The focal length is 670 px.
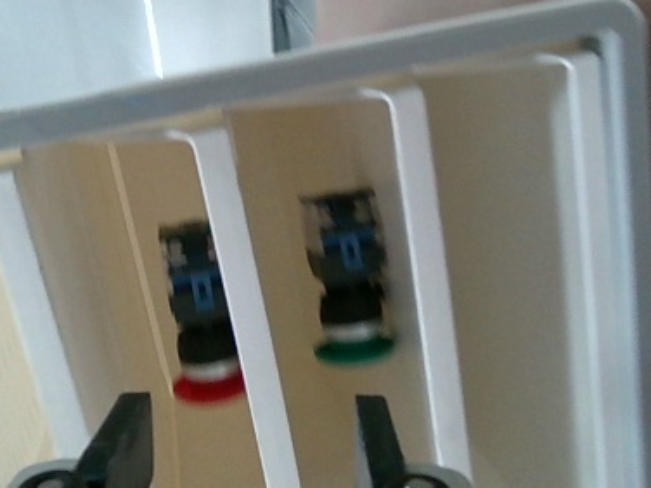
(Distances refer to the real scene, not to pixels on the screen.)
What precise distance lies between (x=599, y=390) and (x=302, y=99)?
0.562ft

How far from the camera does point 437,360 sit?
254 mm

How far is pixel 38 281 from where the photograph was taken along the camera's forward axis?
0.683 ft

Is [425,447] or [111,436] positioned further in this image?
[425,447]

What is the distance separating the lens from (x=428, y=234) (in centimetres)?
23.8

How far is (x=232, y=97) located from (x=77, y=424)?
120 mm

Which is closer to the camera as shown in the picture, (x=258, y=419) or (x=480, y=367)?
(x=258, y=419)

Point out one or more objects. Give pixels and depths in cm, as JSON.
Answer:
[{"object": "green-capped button", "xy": [350, 295], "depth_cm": 30.8}]

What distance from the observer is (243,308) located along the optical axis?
0.225 meters

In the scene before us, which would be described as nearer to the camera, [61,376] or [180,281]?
[61,376]

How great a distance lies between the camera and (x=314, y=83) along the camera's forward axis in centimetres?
21.0

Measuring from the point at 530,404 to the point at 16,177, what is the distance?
26.7 cm

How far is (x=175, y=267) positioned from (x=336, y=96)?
109 millimetres

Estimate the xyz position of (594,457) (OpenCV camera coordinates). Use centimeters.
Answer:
(11.5, 9.1, 29.9)

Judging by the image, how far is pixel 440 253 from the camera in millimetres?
240

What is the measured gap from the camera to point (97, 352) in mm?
261

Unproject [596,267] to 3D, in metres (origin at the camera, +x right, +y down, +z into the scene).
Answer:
(0.104, 0.009, 0.265)

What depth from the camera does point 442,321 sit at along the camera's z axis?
0.249m
